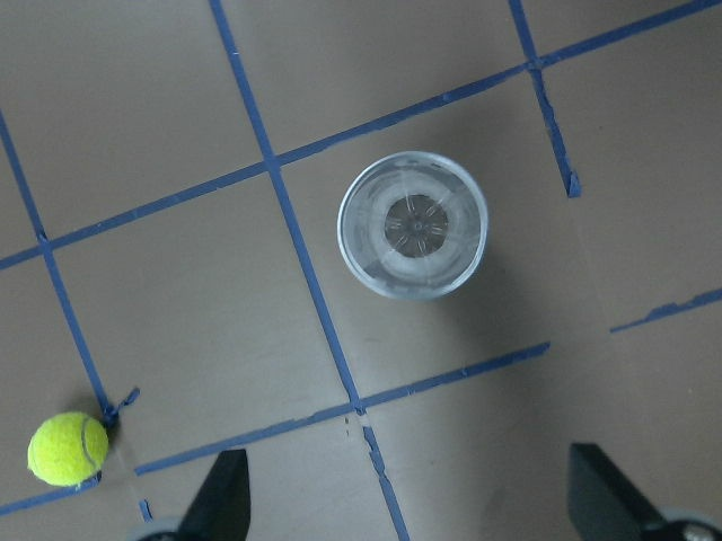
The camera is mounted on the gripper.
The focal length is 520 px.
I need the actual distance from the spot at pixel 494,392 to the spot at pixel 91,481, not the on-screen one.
I get 40.9 centimetres.
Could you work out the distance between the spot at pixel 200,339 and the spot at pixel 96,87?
Estimated: 25.7 centimetres.
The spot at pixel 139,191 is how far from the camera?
Close to 49.3 centimetres.
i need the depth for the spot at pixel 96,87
Somewhere near 48.8 centimetres.
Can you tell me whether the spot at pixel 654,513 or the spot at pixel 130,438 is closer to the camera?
I'd say the spot at pixel 654,513.
